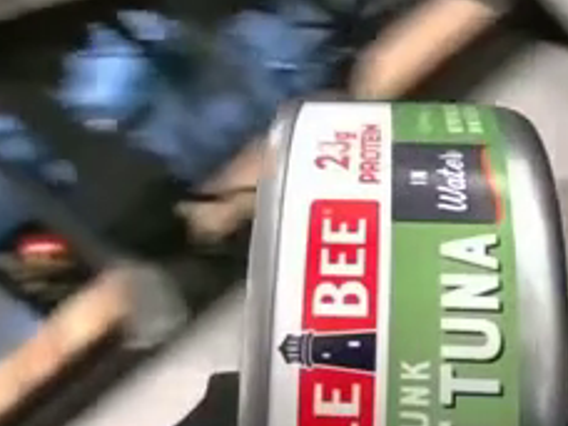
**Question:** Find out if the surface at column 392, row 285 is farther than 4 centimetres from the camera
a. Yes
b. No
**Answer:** a.

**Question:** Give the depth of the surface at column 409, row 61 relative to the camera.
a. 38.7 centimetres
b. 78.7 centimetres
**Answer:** b.

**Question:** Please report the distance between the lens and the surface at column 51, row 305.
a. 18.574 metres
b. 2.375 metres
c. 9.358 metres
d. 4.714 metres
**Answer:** b.

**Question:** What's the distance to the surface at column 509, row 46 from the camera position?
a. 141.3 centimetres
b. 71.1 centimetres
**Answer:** b.

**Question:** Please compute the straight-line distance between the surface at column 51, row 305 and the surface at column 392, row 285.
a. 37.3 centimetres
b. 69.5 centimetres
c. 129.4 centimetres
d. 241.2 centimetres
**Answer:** d.

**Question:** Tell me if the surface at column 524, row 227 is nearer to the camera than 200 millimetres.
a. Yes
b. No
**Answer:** a.

